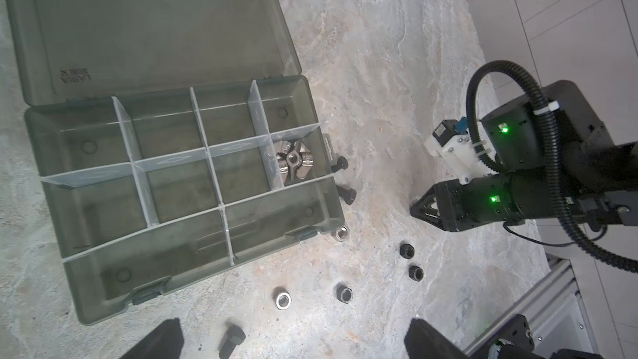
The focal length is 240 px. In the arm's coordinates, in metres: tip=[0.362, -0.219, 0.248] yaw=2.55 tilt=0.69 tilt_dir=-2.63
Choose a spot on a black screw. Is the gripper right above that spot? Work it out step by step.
Black screw: pixel (235, 334)
Going straight down, the gripper lands at: (233, 266)
Offset right in the picture ~ 0.009 m
Offset up in the picture ~ -0.080 m
Picture right, in the arm's axes = (cos(yaw), sin(yaw)) = (cos(2.55), sin(2.55)) = (-0.830, 0.558)
Picture up, in the arm's axes = (-sin(yaw), cos(yaw)) = (-0.558, -0.830)
Move = offset right * picture right + offset up * picture up = 0.009 * (-0.830, 0.558) + (-0.080) * (-0.558, -0.830) = (0.037, 0.071) m
Goal = tip + move = (0.362, -0.219) + (0.037, 0.071) = (0.399, -0.148) m
Length of the move = sqrt(0.037**2 + 0.071**2) = 0.080 m
Lined up (within 0.02 m)? 0.080 >= 0.02, so no
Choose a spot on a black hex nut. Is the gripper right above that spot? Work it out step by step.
Black hex nut: pixel (415, 271)
Going straight down, the gripper lands at: (233, 266)
Offset right in the picture ~ 0.308 m
Offset up in the picture ~ -0.030 m
Picture right, in the arm's axes = (cos(yaw), sin(yaw)) = (cos(2.55), sin(2.55)) = (-0.830, 0.558)
Picture up, in the arm's axes = (-sin(yaw), cos(yaw)) = (-0.558, -0.830)
Move = offset right * picture right + offset up * picture up = 0.308 * (-0.830, 0.558) + (-0.030) * (-0.558, -0.830) = (-0.239, 0.197) m
Goal = tip + move = (0.362, -0.219) + (-0.239, 0.197) = (0.123, -0.022) m
Length of the move = sqrt((-0.239)**2 + 0.197**2) = 0.310 m
Lined up (within 0.02 m)? 0.310 >= 0.02, so no
